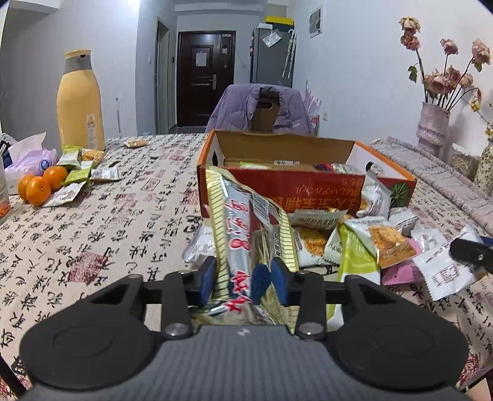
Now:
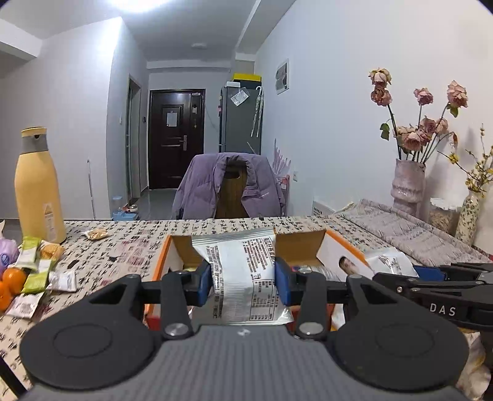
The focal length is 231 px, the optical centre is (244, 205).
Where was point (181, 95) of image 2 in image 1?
[211, 36]
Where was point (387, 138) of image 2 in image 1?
[414, 80]
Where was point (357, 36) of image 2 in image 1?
out of view
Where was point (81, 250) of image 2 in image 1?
[122, 155]
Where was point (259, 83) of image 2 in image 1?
[292, 27]
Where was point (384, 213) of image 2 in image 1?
[408, 151]
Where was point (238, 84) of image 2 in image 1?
[270, 26]
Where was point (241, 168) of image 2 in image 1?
[274, 99]
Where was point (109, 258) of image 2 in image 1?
[151, 157]
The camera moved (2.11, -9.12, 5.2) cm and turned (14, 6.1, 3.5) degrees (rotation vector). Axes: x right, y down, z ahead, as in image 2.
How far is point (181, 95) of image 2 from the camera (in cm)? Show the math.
Same point in image 1: (211, 36)
Lens distortion: too large to triangulate
Depth: about 418.4 cm
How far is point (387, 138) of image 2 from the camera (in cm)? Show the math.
Same point in image 1: (414, 80)
Lens distortion: too large to triangulate
Depth: about 67.2 cm
